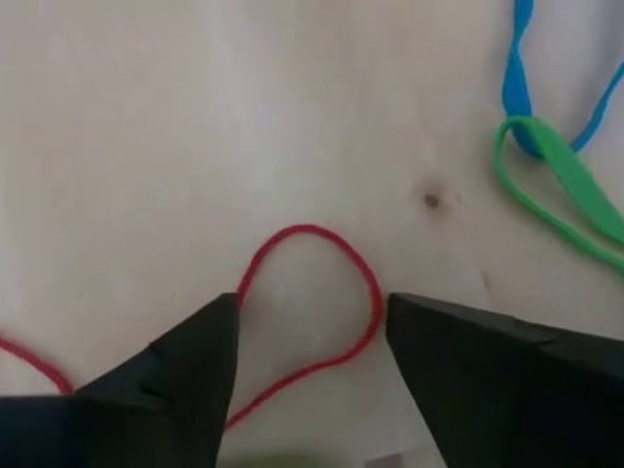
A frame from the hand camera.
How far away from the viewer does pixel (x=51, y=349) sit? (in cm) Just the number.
10.6
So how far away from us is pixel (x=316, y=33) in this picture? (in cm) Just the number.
11.3
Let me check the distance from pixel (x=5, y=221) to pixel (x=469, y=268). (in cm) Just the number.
12.5
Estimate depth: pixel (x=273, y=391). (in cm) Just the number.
10.5
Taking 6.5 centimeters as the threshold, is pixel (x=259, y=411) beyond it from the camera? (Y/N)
Y
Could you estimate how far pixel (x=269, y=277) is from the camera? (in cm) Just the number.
10.7
